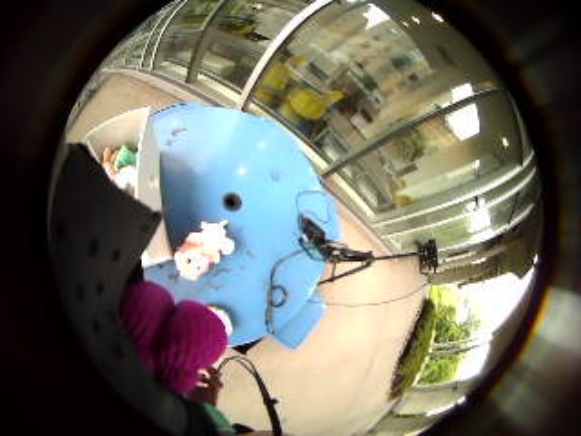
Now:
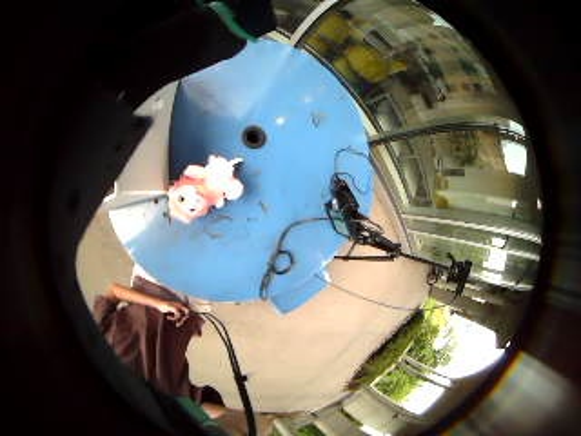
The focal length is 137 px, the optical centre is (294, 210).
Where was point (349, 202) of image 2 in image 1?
[315, 233]
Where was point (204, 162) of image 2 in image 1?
[199, 229]
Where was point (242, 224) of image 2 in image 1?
[237, 272]
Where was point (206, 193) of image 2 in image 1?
[206, 253]
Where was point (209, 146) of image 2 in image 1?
[199, 216]
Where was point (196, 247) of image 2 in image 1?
[204, 300]
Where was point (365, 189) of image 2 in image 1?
[327, 218]
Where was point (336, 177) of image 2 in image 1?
[300, 216]
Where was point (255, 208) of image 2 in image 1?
[245, 257]
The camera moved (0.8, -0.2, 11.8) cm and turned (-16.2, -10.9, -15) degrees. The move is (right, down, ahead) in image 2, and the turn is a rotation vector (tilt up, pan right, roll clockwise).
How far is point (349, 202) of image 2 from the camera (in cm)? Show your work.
In image 1: (315, 233)
Lens distortion: small
Corrected for the turn = (315, 233) rotated by (16.2, 10.9, 15) degrees = (340, 203)
Shift in x = 340 - 349 = -9 px, too small to triangulate
Depth ~ 43.3 cm
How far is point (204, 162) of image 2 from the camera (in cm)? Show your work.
In image 1: (199, 229)
Lens distortion: too large to triangulate
Depth ~ 30.9 cm
